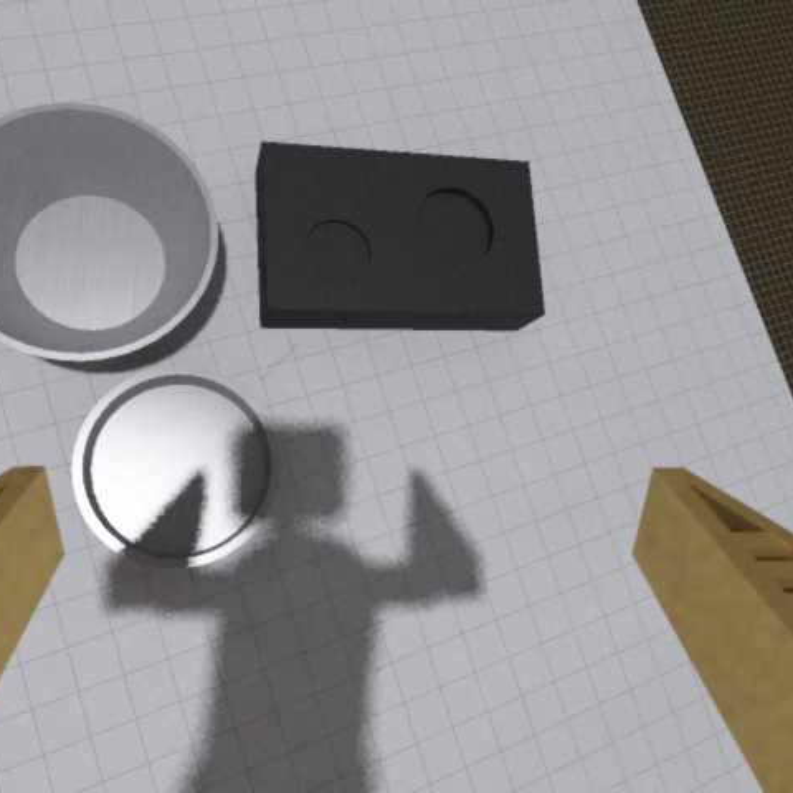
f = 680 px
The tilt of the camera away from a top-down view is 20 deg.
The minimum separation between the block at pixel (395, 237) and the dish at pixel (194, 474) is 33 mm.
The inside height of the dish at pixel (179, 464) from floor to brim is 17 mm.
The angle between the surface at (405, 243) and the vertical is 90 deg.
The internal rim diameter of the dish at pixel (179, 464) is 77 mm.
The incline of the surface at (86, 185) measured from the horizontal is 53 deg.
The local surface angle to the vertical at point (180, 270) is 34 deg.
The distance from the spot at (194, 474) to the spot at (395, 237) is 141 mm.
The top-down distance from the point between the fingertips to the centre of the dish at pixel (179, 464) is 35 mm.
